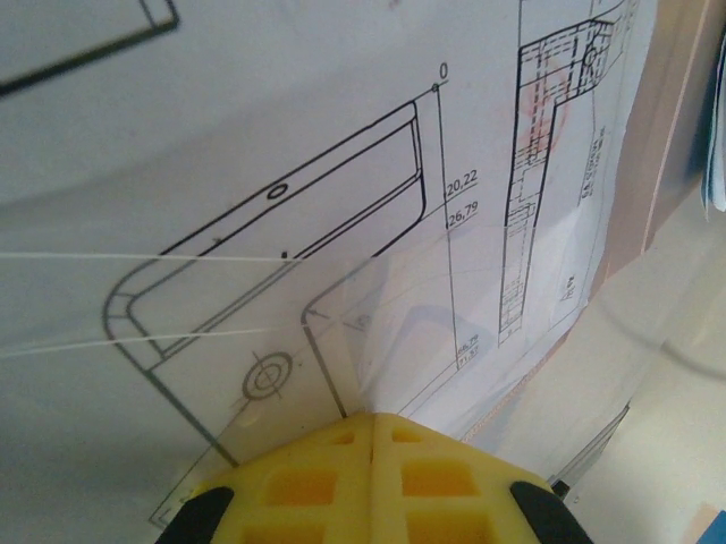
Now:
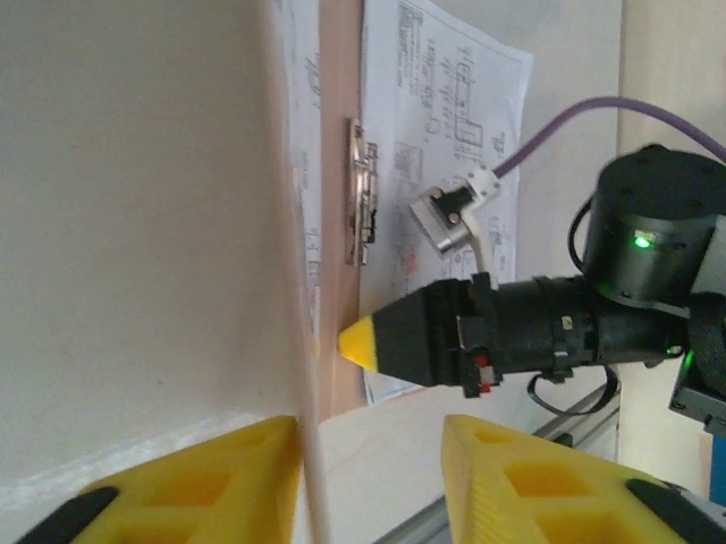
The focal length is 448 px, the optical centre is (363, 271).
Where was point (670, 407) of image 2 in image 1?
moved
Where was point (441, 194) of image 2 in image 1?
moved
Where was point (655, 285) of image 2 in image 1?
moved
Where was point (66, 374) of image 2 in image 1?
out of view
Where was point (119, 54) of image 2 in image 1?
out of view
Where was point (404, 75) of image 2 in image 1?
out of view
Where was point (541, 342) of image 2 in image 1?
moved
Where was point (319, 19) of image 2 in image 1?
out of view
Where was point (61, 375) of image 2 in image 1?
out of view
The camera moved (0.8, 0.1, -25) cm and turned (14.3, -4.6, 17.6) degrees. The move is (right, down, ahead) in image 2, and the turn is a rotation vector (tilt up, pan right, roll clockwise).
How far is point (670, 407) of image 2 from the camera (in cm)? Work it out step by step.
Same point in image 1: it moved, so can't triangulate
Depth ~ 24.1 cm
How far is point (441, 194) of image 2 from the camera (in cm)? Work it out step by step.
Same point in image 1: it moved, so can't triangulate
Depth ~ 28.1 cm
